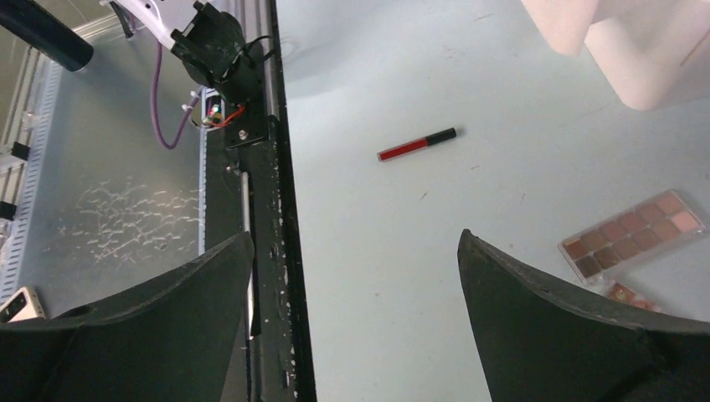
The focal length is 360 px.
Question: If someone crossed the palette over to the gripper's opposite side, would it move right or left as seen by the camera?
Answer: Left

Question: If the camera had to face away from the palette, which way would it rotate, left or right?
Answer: Left

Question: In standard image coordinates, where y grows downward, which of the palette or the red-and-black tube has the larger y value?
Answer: The palette

